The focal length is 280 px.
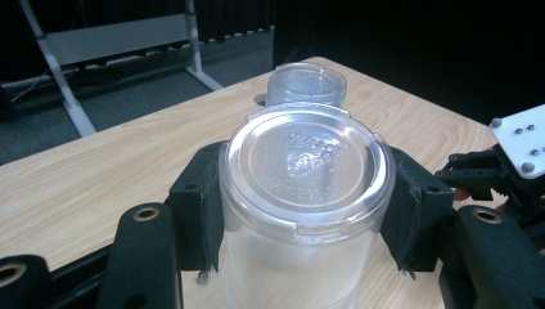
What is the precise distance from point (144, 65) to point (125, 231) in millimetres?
2234

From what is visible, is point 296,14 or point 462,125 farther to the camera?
point 296,14

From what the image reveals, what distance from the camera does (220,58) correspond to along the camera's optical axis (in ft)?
7.146

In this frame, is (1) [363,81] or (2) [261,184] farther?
(1) [363,81]

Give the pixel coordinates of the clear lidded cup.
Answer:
[307, 193]

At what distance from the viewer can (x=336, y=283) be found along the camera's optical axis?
0.296 feet

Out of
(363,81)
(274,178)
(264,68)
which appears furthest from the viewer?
(264,68)

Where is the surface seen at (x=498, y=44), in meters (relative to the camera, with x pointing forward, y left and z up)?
(0.761, -0.619, 0.303)

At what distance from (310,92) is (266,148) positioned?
0.268ft

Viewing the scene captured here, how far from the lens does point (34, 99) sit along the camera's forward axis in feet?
5.209

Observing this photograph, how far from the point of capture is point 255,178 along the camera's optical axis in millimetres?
85

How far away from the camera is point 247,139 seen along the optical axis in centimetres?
9.6

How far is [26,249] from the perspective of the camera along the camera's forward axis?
0.272 meters

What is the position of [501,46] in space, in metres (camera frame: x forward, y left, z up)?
(0.755, -0.625, 0.294)

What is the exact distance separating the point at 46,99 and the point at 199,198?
2.019 m

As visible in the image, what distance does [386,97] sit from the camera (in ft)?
1.825

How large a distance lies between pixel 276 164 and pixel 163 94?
178.1 cm

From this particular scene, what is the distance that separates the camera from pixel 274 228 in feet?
0.248
